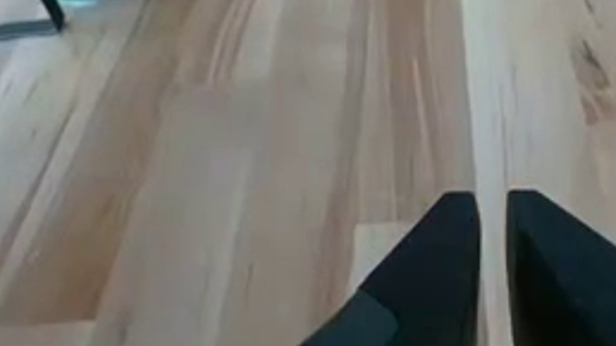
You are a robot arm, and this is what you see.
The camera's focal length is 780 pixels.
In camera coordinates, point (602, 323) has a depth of 6.6 centimetres.
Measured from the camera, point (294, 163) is 30.7 centimetres away.
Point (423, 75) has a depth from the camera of 32.4 centimetres.
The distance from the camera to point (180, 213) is 30.4 centimetres.
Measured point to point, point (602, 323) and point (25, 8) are 41.6 centimetres apart.
